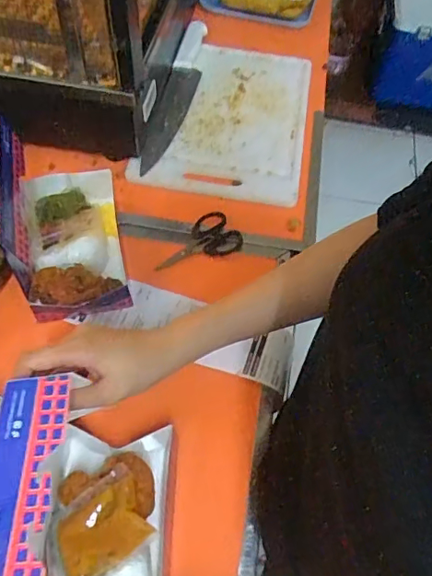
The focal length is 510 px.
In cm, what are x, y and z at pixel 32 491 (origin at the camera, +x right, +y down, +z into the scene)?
(-12.4, 13.8, 36.1)

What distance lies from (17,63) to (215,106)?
0.294m

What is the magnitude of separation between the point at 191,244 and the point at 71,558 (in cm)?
37.1

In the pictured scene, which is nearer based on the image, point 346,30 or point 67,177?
point 67,177

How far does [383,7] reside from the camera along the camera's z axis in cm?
175.1

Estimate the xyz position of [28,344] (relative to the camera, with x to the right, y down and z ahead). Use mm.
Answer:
(-207, 61, 578)

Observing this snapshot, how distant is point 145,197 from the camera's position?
0.692 meters

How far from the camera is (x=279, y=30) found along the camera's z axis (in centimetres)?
91.8

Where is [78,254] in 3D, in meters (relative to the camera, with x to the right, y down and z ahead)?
(-0.161, -0.040, 0.607)

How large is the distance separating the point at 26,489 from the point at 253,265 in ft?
1.253

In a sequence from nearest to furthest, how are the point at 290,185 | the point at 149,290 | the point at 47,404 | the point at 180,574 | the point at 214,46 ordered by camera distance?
the point at 47,404 → the point at 180,574 → the point at 149,290 → the point at 290,185 → the point at 214,46

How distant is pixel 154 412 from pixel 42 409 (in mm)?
164

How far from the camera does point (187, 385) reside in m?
0.548

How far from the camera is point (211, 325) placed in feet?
1.478

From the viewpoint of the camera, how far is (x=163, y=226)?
67.8 cm

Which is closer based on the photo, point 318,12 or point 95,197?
point 95,197

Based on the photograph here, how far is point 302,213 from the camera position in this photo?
674 mm

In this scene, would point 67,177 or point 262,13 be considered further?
point 262,13

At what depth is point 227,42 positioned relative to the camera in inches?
35.36

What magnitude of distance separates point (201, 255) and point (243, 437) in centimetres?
23.2

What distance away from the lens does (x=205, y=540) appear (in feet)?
1.698

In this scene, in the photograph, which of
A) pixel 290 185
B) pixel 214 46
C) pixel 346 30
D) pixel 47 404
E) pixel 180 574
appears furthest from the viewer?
pixel 346 30

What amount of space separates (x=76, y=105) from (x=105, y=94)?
53mm
